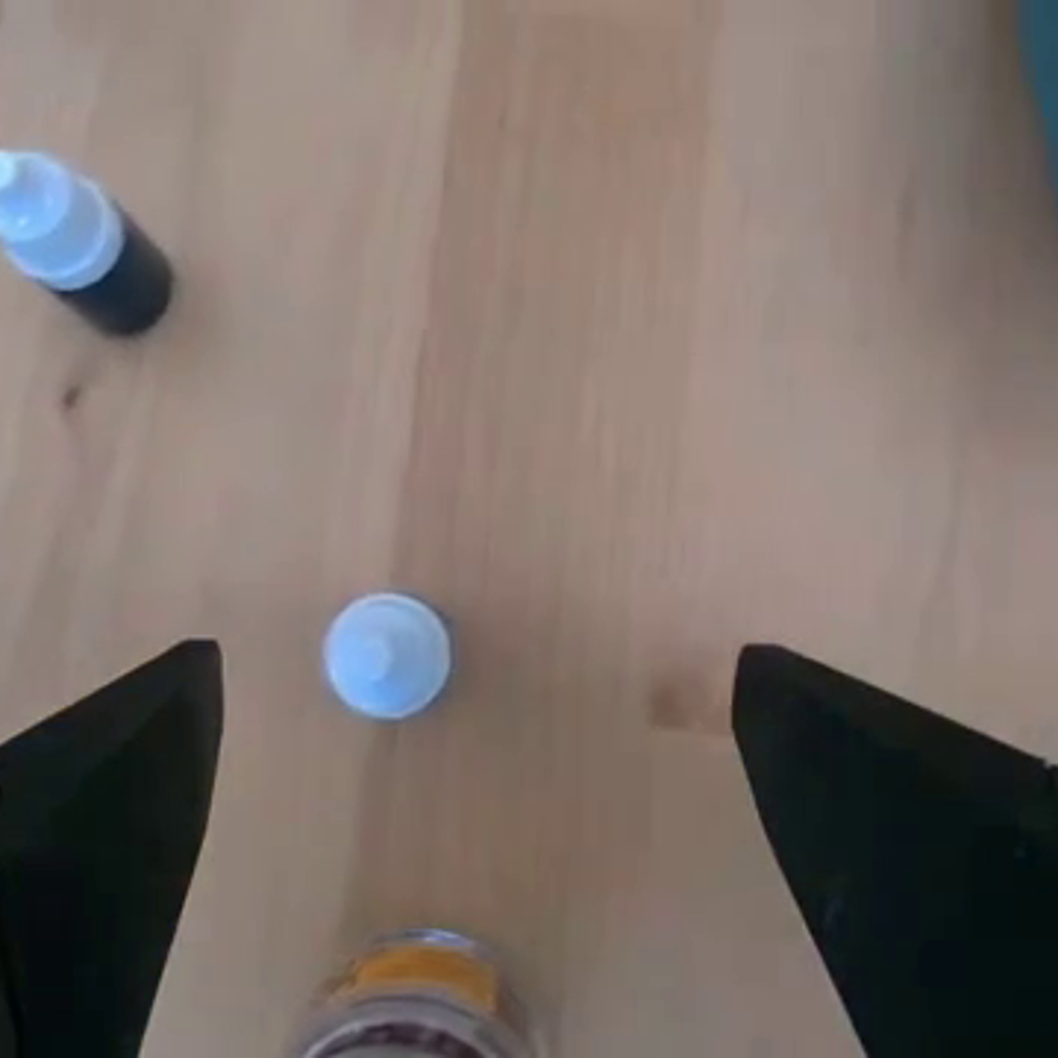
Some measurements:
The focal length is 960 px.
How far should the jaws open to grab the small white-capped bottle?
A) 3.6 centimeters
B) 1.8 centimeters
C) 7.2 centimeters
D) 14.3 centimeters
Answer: B
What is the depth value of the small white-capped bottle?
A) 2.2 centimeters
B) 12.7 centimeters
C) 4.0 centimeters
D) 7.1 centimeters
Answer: B
